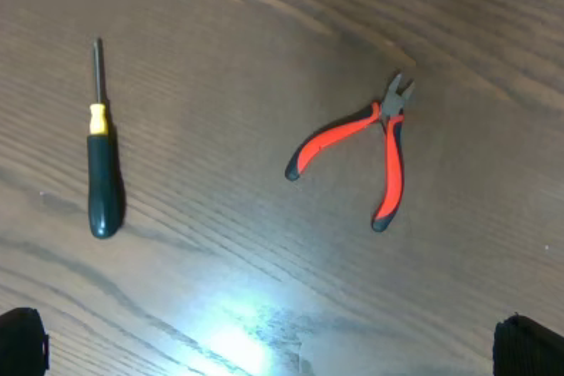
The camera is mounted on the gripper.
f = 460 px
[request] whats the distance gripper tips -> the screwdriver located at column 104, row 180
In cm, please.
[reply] Distance from the claw tips to the screwdriver is estimated at 27.3 centimetres.
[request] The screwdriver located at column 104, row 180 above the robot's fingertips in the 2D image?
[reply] Yes.
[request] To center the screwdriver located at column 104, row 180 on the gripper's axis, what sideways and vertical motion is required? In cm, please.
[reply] The sideways and vertical offset from the gripper's axis to the screwdriver located at column 104, row 180 is 12.2 centimetres left and 8.0 centimetres down.
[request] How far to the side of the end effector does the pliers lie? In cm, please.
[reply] The lateral move that lines the hand up with the pliers is 8.0 centimetres right.
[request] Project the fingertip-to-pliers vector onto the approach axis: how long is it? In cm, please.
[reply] The approach-axis offset between the TCP and the pliers is 24.3 centimetres.
